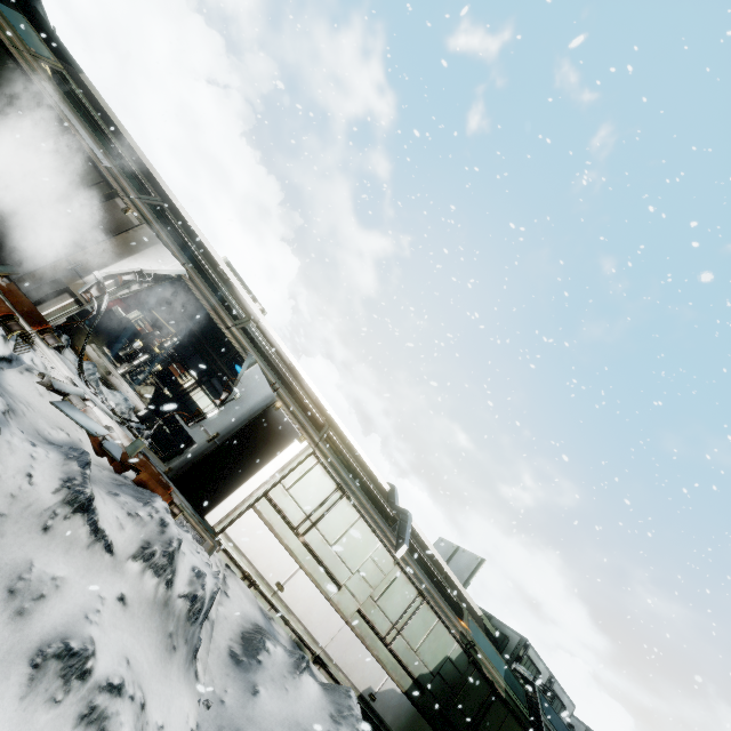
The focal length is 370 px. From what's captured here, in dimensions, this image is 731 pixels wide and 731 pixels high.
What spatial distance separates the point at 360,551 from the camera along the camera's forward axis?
896 centimetres

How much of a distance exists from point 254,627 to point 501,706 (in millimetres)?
8207

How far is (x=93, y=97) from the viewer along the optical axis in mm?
10312

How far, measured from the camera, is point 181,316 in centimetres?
1464

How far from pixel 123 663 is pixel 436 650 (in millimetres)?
8647

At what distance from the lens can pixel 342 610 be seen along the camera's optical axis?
860cm

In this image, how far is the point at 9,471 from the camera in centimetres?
346

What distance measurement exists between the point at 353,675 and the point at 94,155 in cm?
1311

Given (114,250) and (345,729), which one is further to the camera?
(114,250)

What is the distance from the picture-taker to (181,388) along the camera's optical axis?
603 inches

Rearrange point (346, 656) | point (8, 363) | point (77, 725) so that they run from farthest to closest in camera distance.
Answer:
point (346, 656) > point (8, 363) > point (77, 725)

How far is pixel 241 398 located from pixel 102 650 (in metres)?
5.00

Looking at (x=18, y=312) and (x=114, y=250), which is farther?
(x=114, y=250)

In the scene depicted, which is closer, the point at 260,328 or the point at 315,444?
the point at 315,444

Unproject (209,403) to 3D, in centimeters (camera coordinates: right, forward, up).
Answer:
(-671, 1572, -165)

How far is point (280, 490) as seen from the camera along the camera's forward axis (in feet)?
27.5

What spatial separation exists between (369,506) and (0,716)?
7872mm

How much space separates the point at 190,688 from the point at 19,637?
2369 mm

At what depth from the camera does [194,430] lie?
7.43m

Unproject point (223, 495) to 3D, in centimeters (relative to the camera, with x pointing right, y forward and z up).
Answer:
(-312, 802, -284)

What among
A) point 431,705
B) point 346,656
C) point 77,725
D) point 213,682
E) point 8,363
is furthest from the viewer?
point 431,705

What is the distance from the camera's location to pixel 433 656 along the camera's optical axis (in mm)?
9398

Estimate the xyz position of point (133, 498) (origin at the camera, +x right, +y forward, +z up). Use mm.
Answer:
(-3073, 4832, -1759)
